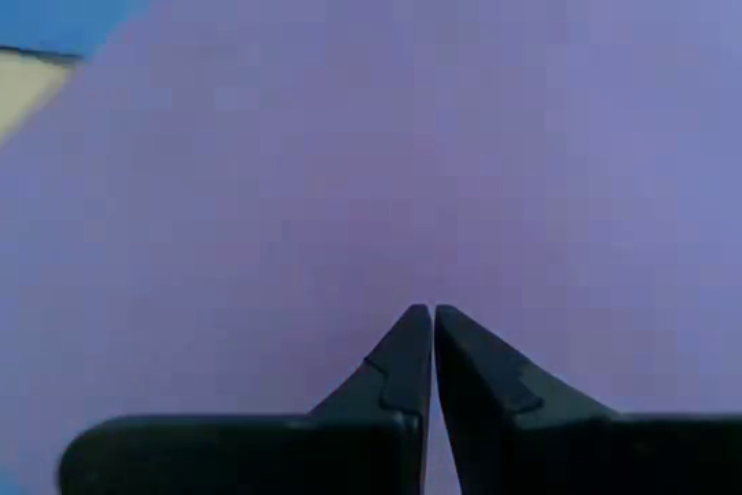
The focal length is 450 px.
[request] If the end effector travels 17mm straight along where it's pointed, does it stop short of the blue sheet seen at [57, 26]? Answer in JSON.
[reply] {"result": true}
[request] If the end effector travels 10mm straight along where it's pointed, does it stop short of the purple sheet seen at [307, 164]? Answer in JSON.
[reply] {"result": true}
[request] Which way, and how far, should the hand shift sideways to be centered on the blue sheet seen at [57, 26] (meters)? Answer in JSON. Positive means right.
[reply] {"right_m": -0.100}
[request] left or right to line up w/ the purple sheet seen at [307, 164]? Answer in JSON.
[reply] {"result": "left"}
